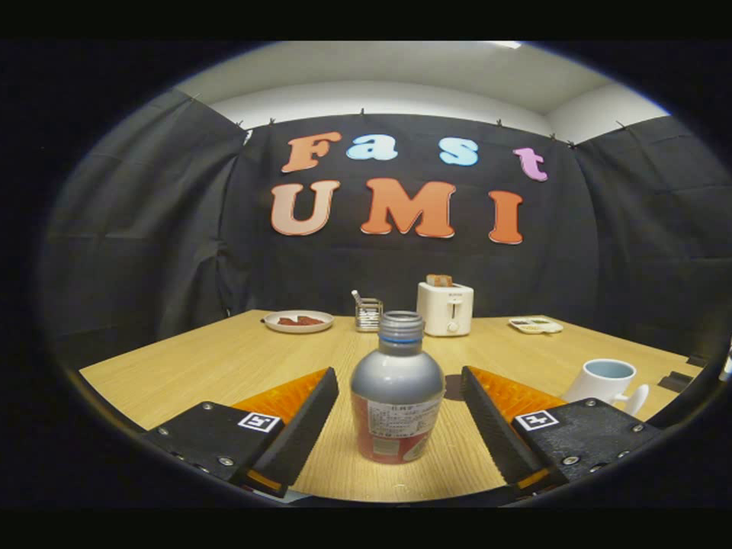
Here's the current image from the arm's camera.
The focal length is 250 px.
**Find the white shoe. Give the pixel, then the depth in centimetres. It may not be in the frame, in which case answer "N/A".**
N/A

**Say the depth of the pale wood-grain counter at <218, 366>. In centimetres, please. Answer in a sentence. It may not be in the frame, in which case answer "N/A".**
The estimated depth of the pale wood-grain counter at <218, 366> from the camera is 39.4 centimetres.

**What depth would a depth sensor at the camera report for the surface at <520, 194>, in centimetres? Answer in a sentence.**
The photo places the surface at <520, 194> at a depth of 92.0 centimetres.

